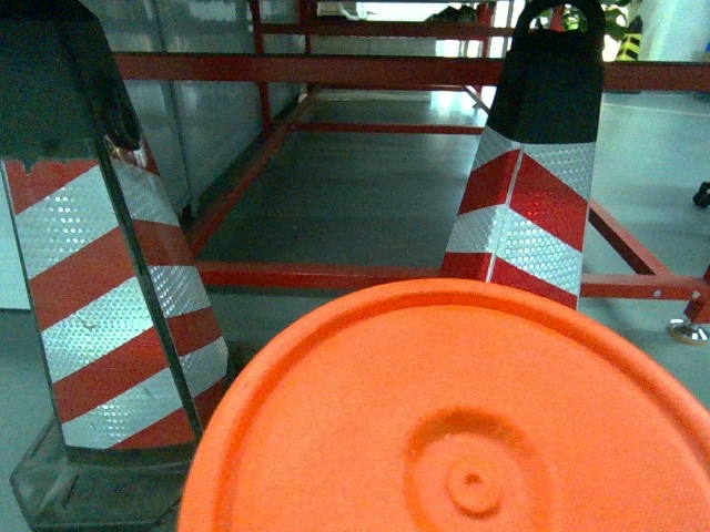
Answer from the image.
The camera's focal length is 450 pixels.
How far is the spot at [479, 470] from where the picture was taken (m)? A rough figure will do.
Roughly 0.11 metres.
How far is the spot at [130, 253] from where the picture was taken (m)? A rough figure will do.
Roughly 0.50 metres.
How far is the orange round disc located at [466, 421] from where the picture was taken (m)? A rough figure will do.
Roughly 0.14 metres.
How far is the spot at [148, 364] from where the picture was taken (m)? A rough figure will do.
Roughly 0.56 metres.
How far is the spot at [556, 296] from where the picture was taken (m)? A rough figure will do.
Roughly 0.58 metres.
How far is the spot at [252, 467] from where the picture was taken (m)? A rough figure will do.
Roughly 0.12 metres.
